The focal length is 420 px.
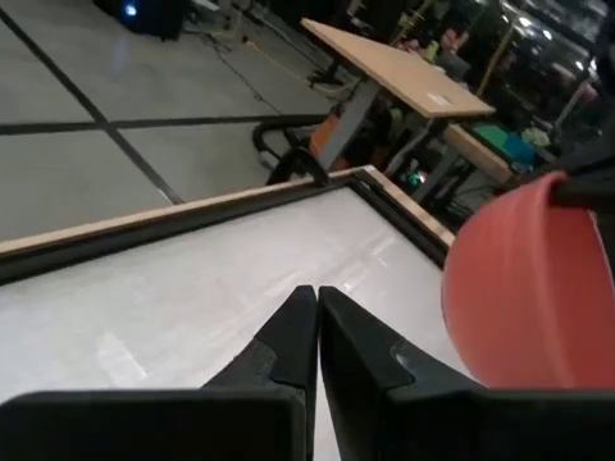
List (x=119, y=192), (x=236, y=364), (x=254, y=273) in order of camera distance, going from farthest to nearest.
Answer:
(x=119, y=192) > (x=254, y=273) > (x=236, y=364)

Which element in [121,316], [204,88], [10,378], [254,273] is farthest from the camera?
[204,88]

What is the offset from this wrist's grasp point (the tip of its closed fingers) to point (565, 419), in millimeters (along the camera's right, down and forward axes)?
(20, -4, -73)

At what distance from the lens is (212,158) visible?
7.966 feet

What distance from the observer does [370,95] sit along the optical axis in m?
2.179

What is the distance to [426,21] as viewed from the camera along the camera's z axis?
3.976m

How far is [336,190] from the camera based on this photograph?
792mm

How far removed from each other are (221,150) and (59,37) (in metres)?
1.306

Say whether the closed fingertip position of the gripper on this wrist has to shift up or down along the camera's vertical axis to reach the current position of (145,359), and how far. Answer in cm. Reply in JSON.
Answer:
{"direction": "down", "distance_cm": 8.6}

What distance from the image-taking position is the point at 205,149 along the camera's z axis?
2.471m

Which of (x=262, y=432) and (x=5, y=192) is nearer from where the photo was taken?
(x=262, y=432)

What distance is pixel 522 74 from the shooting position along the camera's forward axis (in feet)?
12.082

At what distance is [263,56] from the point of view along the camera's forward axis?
466.3 cm

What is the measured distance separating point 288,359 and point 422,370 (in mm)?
21

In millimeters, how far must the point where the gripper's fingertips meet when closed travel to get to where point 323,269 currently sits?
465

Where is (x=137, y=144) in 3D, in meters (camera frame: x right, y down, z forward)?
(-0.902, -0.457, 2.139)

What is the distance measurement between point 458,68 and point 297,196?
142.93 inches

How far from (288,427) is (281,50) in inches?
217.33

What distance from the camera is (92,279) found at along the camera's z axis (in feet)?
1.180

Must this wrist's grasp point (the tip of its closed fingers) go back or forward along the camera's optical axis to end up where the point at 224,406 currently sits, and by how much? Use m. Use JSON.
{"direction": "back", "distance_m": 0.075}

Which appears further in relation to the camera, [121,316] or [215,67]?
[215,67]

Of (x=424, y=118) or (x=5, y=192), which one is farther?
(x=424, y=118)

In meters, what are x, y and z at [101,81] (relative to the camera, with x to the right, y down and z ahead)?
(-1.258, -0.911, 2.443)

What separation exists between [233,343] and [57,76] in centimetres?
245.6

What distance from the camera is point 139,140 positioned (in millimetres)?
2168

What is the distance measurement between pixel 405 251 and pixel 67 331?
0.568 m

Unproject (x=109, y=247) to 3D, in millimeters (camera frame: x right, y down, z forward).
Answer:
(-193, 17, 389)
